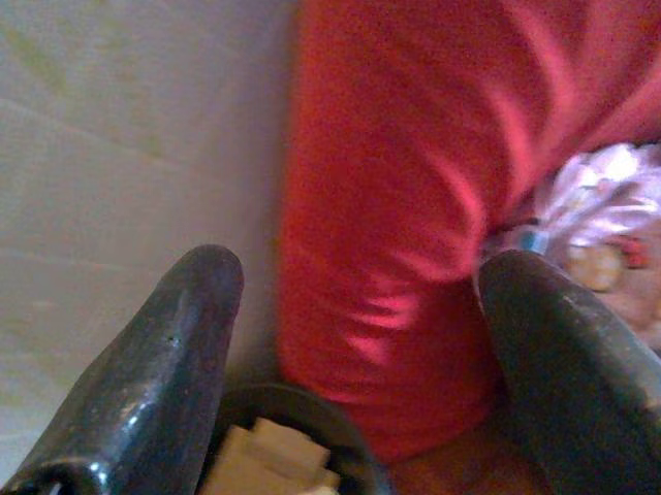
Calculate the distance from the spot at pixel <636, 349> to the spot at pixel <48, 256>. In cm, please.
40.1 cm
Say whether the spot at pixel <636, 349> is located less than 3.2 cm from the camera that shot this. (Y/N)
N
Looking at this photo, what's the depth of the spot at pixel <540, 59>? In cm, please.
25.7 cm
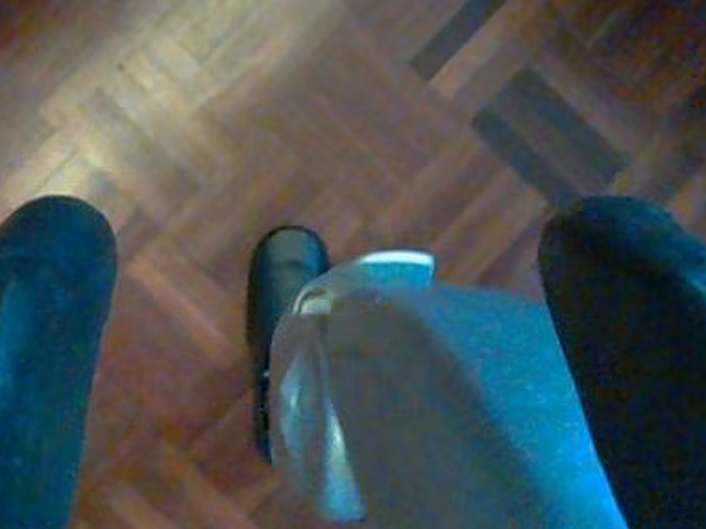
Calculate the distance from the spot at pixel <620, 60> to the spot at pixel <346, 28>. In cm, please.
24.3 cm
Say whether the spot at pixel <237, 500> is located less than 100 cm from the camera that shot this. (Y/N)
Y
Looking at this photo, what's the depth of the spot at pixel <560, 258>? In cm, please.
10.2 cm
